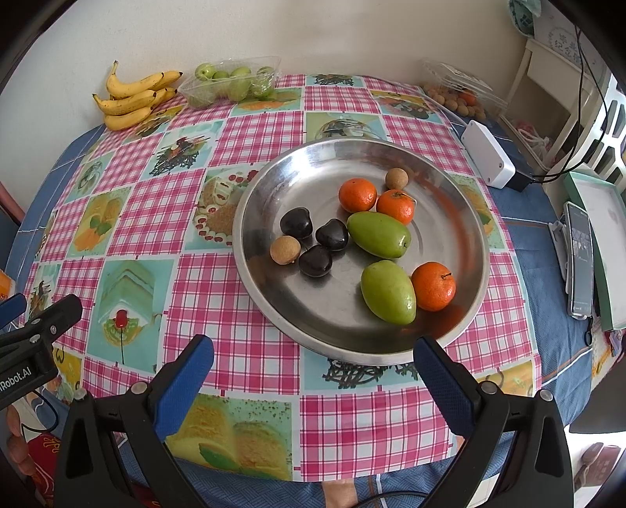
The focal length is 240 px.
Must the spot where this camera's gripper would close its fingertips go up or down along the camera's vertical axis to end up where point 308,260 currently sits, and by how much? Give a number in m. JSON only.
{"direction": "up", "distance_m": 0.043}

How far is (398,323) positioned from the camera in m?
0.169

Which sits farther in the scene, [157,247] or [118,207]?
[118,207]

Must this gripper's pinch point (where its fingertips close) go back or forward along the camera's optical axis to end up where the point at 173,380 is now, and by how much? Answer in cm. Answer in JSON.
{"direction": "back", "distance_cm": 6.1}

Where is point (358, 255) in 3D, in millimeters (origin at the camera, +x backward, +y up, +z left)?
(-213, 11, -42)

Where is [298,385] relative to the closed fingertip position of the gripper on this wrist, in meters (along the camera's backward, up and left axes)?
(-0.037, -0.053, 0.012)

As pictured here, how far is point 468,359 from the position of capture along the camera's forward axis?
169mm

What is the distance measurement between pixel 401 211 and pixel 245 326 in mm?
167

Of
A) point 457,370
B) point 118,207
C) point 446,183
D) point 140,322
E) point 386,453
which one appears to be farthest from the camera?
point 118,207

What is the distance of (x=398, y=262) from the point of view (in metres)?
0.211

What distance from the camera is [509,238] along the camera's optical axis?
0.728 feet

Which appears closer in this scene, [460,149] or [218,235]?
[218,235]

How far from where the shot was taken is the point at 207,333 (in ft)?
0.603

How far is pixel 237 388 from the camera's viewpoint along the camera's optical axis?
165mm

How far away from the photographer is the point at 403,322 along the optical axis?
0.167 meters

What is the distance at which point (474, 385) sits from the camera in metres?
0.062

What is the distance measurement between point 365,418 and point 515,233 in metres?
0.287

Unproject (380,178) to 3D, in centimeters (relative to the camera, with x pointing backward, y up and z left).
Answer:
(-25.3, 10.3, -7.8)

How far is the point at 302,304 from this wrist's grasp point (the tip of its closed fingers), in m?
0.066

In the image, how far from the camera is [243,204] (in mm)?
200

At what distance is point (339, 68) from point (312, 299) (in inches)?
19.67

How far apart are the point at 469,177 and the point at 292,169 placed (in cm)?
24.1

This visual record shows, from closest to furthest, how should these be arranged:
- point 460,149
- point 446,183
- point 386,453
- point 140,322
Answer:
point 386,453 < point 140,322 < point 446,183 < point 460,149

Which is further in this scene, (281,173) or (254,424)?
(281,173)

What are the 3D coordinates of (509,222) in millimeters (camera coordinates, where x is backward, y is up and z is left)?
(-235, 61, -262)

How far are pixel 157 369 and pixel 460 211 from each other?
13.00 inches

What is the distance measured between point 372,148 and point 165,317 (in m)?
0.277
